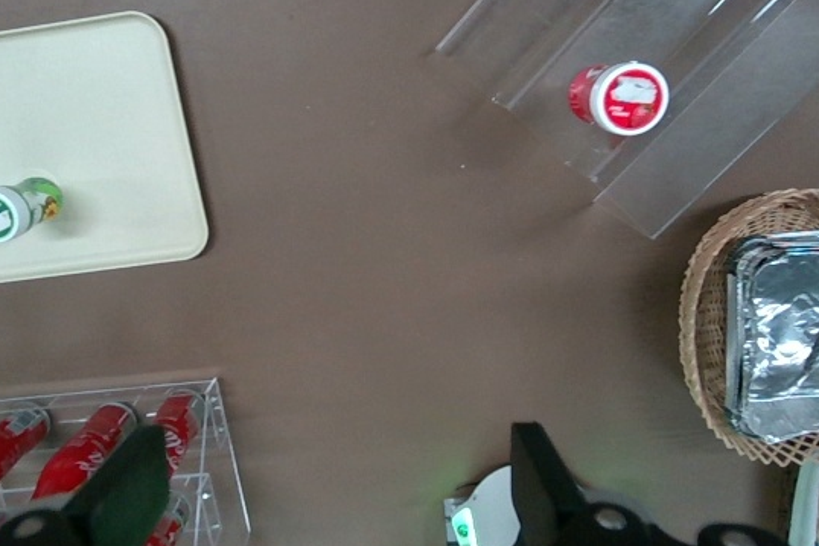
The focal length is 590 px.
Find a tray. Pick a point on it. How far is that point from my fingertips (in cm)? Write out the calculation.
Where the fingertips would meet: pixel (341, 427), depth ≈ 15.5 cm
Tray: pixel (98, 119), depth ≈ 62.5 cm
Ahead = object depth - fingertip depth = 62.5 - 15.5 = 47.0 cm
Right of the fingertips ≈ -29.0 cm
Down from the fingertips ≈ -16.8 cm
Straight-line distance = sqrt(ahead^2 + right^2 + down^2) = sqrt(47.0^2 + (-29.0)^2 + (-16.8)^2) = 57.7 cm
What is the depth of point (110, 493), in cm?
10.9
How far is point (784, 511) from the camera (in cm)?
72.3
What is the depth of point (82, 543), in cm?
10.1
